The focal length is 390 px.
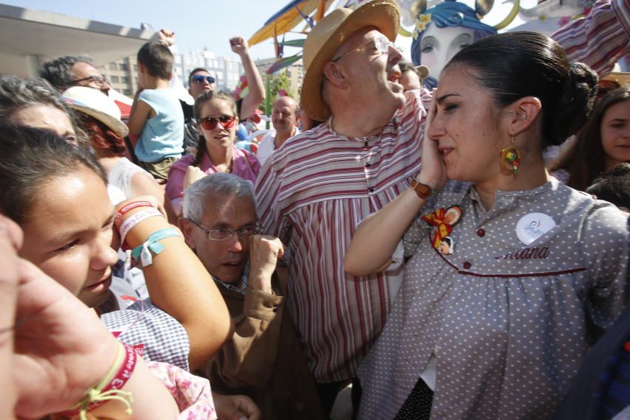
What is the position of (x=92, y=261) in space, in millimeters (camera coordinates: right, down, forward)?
(-622, 146, 1093)

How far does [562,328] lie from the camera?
1222 millimetres

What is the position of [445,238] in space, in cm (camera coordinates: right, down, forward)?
(51, 11, 150)

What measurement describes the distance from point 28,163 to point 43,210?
0.13 metres

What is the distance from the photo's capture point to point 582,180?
2.58 metres

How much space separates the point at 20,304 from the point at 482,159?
1378mm

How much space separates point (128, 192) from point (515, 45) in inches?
80.3

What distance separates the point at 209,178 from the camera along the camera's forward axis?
6.74ft

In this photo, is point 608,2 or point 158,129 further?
point 158,129

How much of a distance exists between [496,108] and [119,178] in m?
2.00

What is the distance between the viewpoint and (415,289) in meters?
1.54

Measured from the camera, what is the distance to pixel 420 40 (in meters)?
8.08

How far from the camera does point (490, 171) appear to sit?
1426 millimetres

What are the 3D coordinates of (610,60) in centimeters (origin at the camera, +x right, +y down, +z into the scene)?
(164, -83, 214)

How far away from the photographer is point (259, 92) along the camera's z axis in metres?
4.78

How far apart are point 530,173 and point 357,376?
49.7 inches

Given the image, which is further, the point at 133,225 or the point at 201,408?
the point at 133,225

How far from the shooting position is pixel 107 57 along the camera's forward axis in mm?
9566

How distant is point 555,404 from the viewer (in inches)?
48.0

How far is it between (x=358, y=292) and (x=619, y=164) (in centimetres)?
178

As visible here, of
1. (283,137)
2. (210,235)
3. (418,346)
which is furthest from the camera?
(283,137)

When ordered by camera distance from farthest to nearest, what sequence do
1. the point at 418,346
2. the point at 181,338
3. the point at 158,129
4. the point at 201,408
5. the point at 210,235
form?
the point at 158,129, the point at 210,235, the point at 418,346, the point at 181,338, the point at 201,408

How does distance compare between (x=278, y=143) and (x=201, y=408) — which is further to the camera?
(x=278, y=143)
